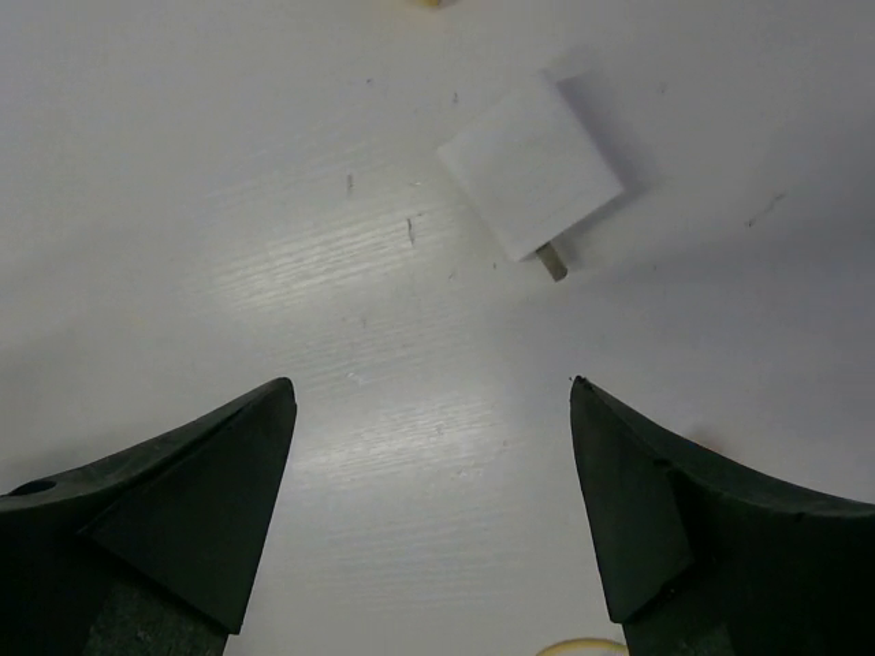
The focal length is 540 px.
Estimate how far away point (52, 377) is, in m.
0.314
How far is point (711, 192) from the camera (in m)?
0.216
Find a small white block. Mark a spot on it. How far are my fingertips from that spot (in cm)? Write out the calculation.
Where the fingertips would meet: pixel (429, 392), depth ≈ 14.9 cm
Small white block: pixel (531, 164), depth ≈ 20.1 cm
Ahead = object depth - fingertip depth = 20.1 - 14.9 = 5.2 cm
Right of the fingertips ≈ 3.6 cm
Down from the fingertips ≈ -7.9 cm
Distance = √(ahead² + right² + down²) = √(5.2² + 3.6² + (-7.9)²) = 10.1 cm
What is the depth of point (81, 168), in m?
0.280
